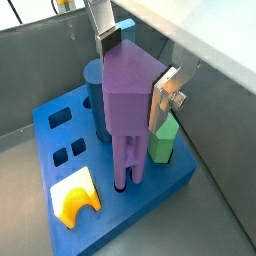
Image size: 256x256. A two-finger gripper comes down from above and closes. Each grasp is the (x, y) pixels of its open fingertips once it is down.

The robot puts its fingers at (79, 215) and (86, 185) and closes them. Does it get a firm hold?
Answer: No

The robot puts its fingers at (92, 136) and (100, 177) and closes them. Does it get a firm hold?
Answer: No

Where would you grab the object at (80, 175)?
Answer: [[55, 217], [100, 183]]

